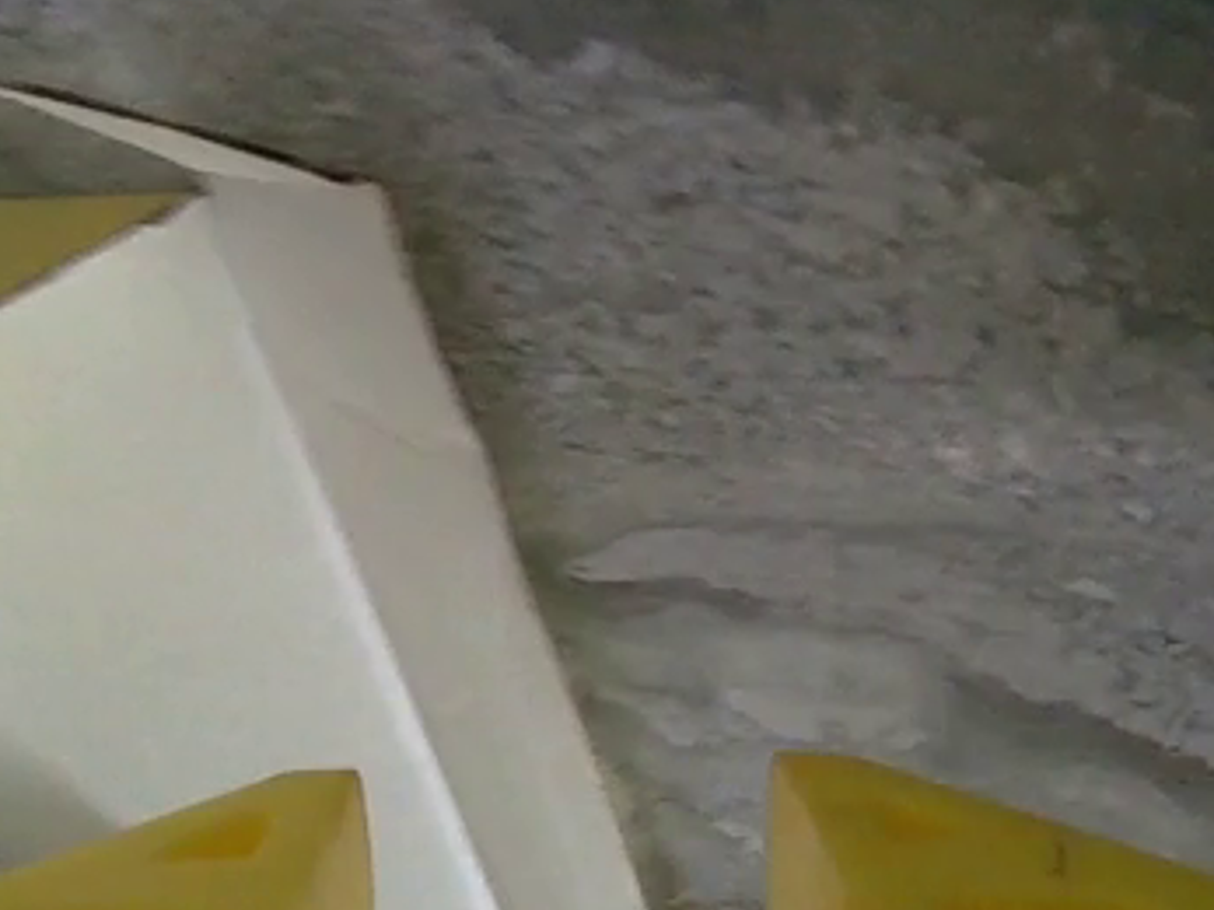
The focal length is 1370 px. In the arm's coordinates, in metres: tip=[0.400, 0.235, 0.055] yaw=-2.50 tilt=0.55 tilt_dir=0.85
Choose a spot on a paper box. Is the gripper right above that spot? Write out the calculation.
Paper box: pixel (103, 554)
Where the gripper would land: (787, 508)
Offset right in the picture ≈ -0.093 m
Offset up in the picture ≈ -0.043 m
Picture right, in the arm's axes = (cos(yaw), sin(yaw)) = (cos(-2.50), sin(-2.50)) = (-0.801, -0.598)
Picture up, in the arm's axes = (-sin(yaw), cos(yaw)) = (0.598, -0.801)
Move = offset right × picture right + offset up × picture up = -0.093 × (-0.801, -0.598) + (-0.043) × (0.598, -0.801) = (0.049, 0.090) m
New position = tip + move = (0.400, 0.235) + (0.049, 0.090) = (0.449, 0.325) m
Length of the move = √(0.049² + 0.090²) = 0.102 m
Lined up (within 0.02 m)? 0.102 ≥ 0.02, so no
